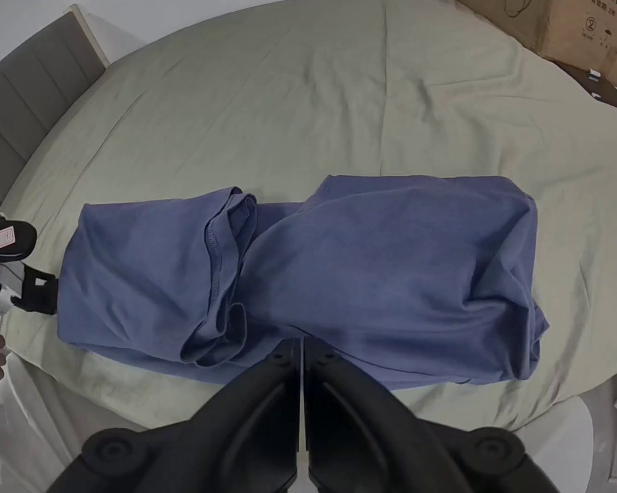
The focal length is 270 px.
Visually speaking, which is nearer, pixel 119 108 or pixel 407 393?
pixel 407 393

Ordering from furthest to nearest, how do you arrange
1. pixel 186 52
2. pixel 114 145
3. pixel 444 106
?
pixel 186 52, pixel 114 145, pixel 444 106

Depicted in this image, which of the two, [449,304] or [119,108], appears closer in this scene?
[449,304]

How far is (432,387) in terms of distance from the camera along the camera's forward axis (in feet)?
0.518

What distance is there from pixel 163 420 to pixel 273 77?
17.92 inches

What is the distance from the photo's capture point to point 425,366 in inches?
6.14

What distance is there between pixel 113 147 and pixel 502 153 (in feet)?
1.867

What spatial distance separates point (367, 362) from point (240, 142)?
269 mm

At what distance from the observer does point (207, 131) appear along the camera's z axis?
32.2 cm

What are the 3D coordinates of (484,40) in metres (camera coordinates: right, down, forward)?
(0.389, -0.437, 0.382)

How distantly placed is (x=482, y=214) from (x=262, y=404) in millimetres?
195

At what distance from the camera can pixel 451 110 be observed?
0.272 metres

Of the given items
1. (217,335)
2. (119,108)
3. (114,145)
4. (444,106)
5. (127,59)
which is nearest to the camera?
(217,335)

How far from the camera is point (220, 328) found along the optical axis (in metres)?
0.182

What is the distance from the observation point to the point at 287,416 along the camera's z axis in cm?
8.0

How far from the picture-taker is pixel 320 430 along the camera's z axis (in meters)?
0.082

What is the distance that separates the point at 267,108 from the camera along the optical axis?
322 millimetres

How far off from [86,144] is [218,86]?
0.317 meters

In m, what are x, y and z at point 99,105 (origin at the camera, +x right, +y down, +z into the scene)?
(-0.560, -0.369, 0.503)

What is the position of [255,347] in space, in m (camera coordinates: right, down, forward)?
(-0.036, 0.071, 0.175)

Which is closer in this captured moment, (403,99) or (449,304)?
(449,304)

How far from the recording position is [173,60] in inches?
20.81

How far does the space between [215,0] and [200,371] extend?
1186 mm
